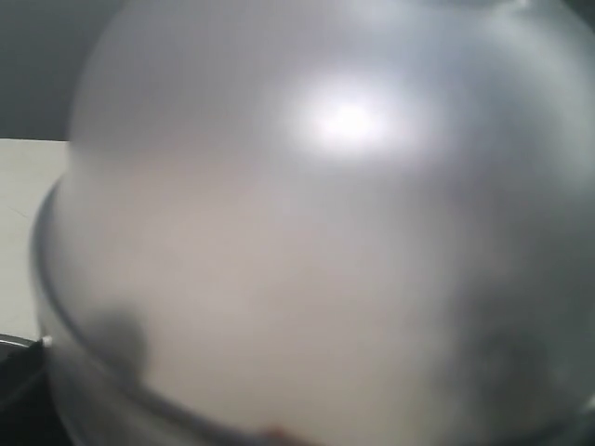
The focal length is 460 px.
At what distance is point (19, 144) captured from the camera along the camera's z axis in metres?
0.622

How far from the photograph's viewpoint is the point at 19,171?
22.81 inches

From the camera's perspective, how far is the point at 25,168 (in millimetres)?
590
